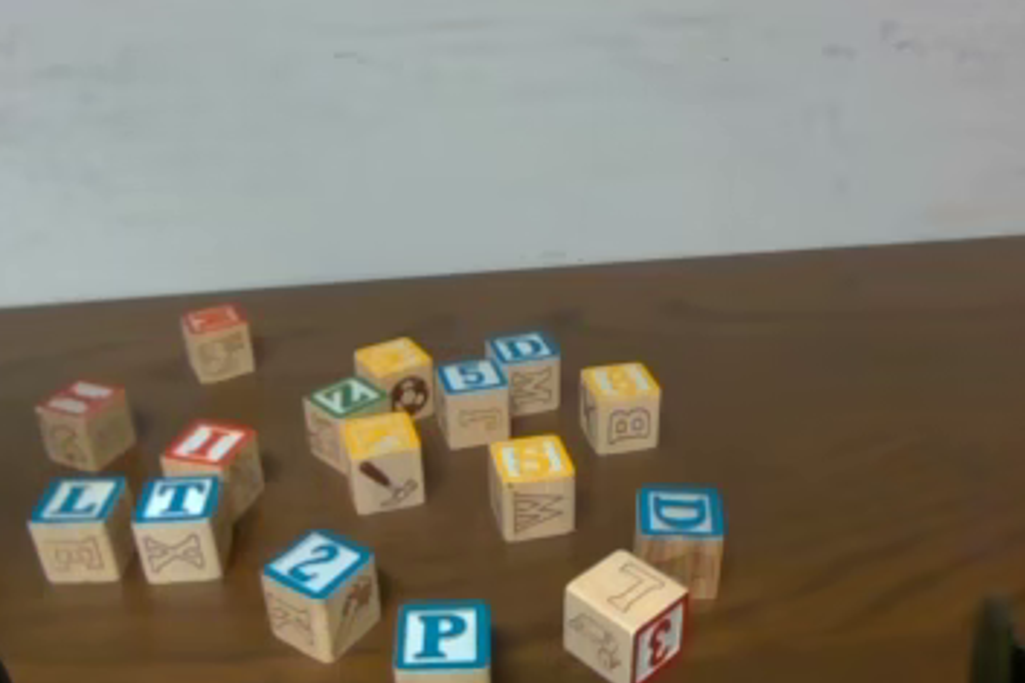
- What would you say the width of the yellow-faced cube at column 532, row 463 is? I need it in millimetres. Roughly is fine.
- 32 mm.
